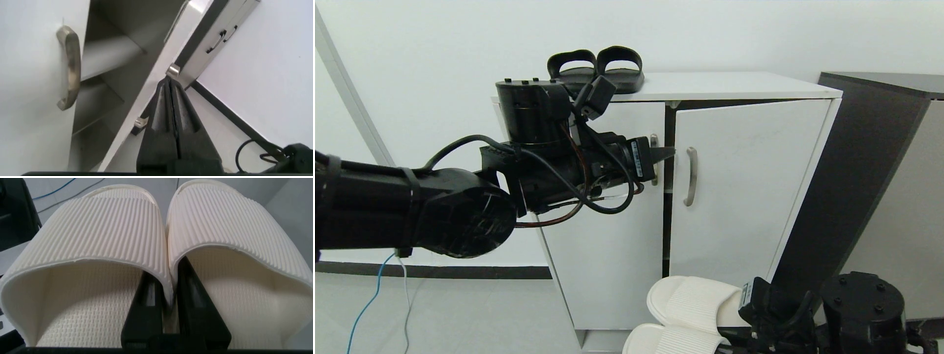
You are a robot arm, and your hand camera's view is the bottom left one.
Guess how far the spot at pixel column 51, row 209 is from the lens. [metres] 0.861 m
